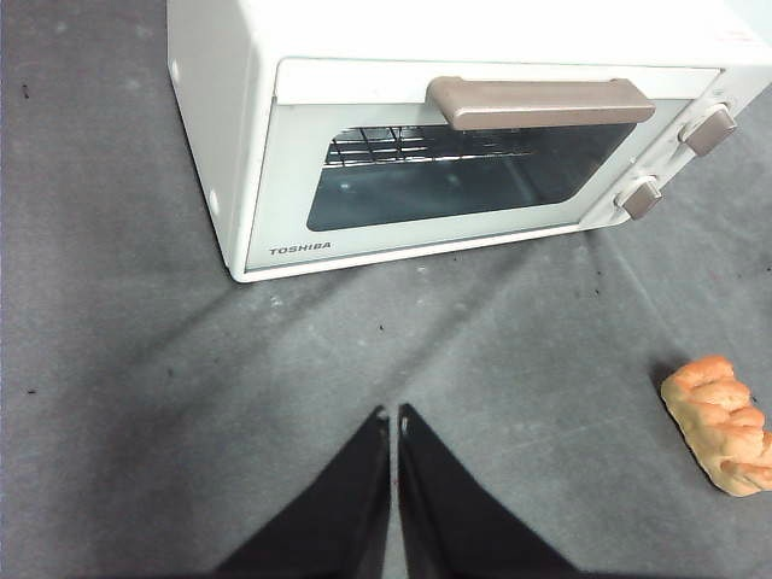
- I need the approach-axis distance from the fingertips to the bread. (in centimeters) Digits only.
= 23.5
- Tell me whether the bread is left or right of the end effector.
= right
